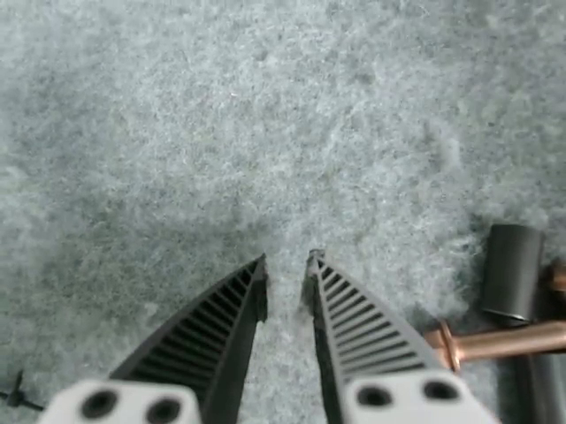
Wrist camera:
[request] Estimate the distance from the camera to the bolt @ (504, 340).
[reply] 0.134m.
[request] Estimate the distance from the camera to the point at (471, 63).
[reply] 0.171m.
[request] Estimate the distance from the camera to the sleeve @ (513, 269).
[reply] 0.140m.
